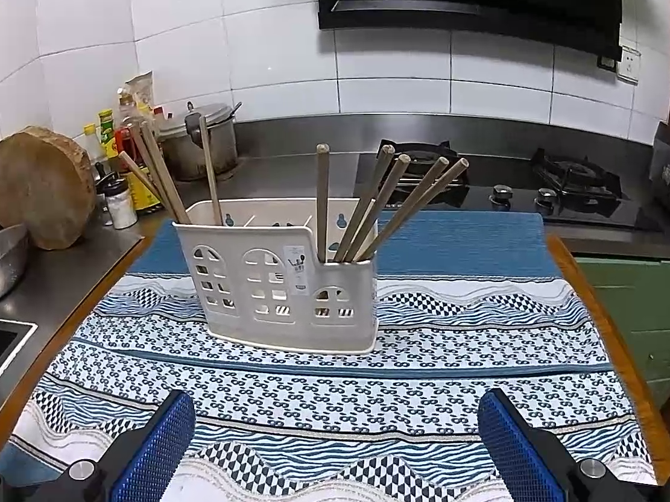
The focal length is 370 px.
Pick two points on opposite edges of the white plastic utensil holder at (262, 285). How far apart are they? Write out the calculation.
True size ~ 15.6 cm
Edges: (274, 199), (277, 349)
Apparent size = sqrt((277 - 274)**2 + (349 - 199)**2) = 150 px
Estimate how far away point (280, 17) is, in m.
0.849
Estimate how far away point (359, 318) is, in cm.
35.5
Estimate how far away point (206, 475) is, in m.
0.276
